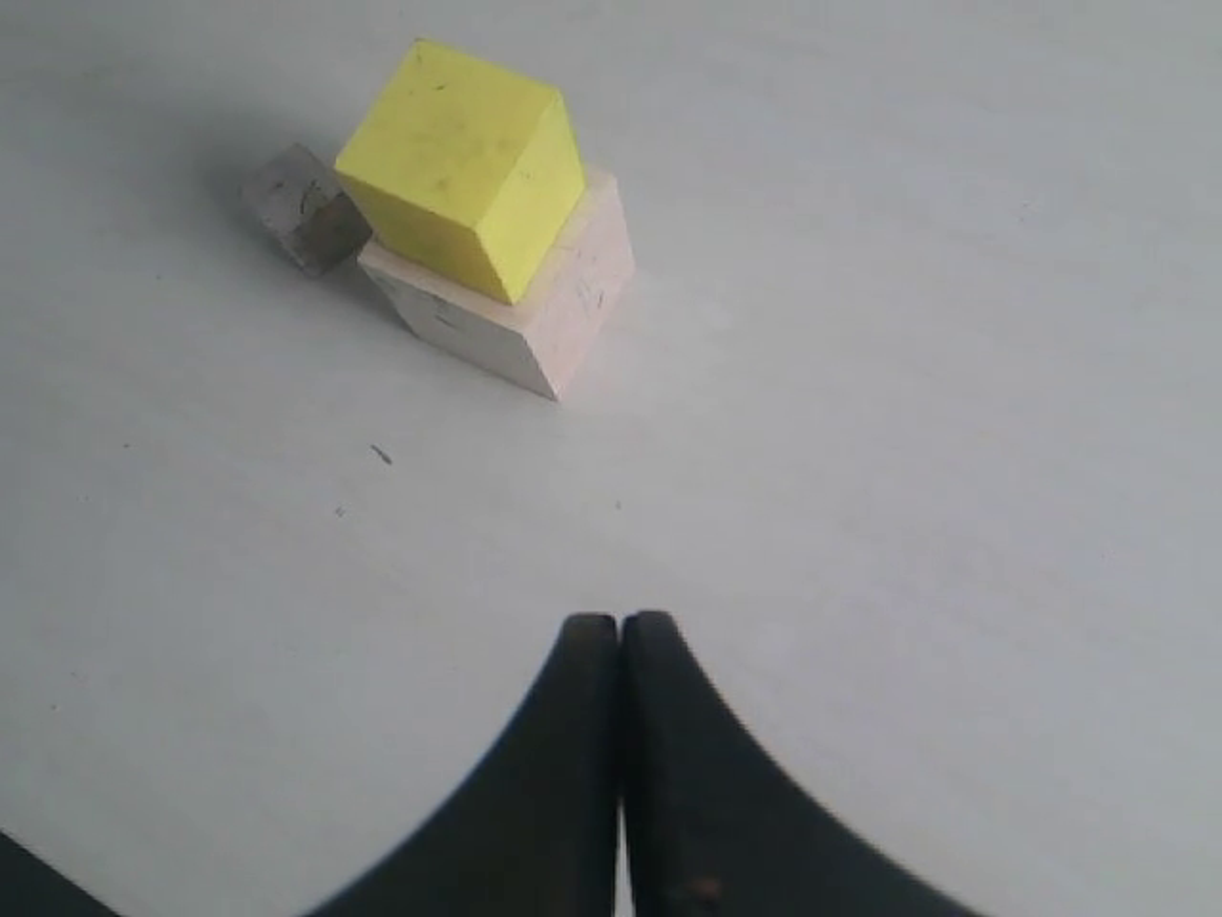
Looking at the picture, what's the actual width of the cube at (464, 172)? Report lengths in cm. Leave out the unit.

8.2

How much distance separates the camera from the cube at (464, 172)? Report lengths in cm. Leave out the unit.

32.0

